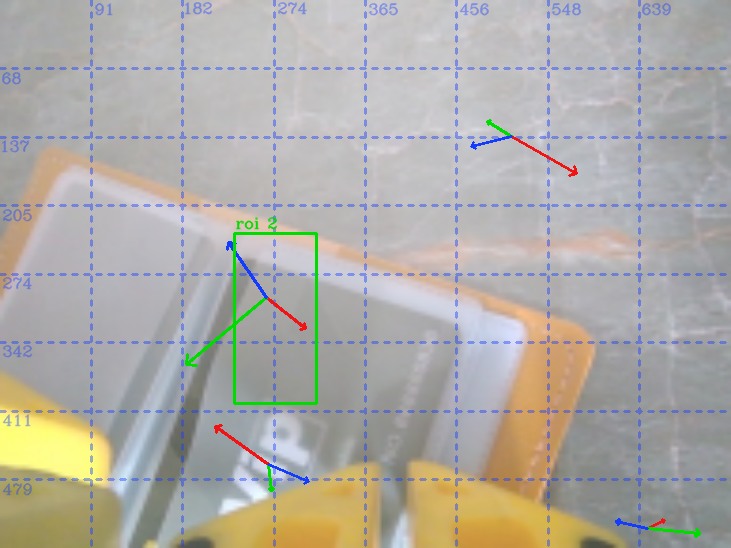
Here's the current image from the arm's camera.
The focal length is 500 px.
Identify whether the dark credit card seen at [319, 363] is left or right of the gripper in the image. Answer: left
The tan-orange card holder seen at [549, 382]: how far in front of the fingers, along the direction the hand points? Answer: 1.1cm
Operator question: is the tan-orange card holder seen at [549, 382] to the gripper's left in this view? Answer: no
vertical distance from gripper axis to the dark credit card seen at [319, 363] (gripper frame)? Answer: up 1.6cm
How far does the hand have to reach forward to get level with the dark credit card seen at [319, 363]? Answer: 1.9cm
